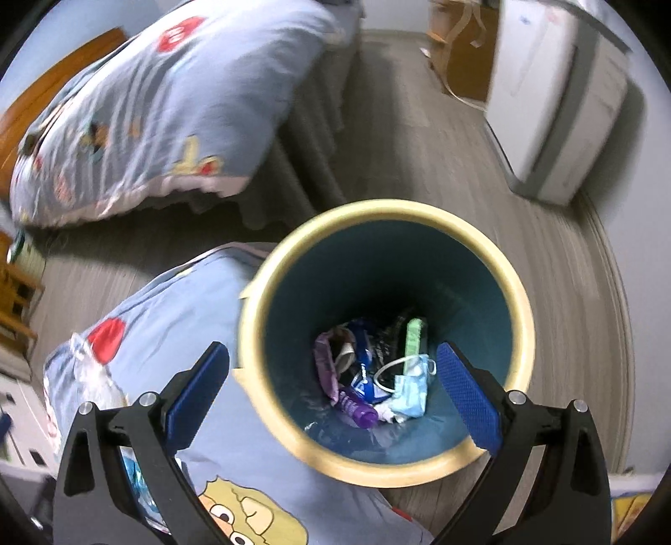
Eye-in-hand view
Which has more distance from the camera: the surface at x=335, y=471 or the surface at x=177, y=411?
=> the surface at x=335, y=471
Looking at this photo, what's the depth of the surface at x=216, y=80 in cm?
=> 16.4cm
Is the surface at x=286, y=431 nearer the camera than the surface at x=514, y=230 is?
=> yes
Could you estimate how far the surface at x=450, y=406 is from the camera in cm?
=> 25.7cm
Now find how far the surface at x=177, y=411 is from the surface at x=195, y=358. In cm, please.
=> 19.8cm
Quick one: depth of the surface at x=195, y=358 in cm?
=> 22.9cm
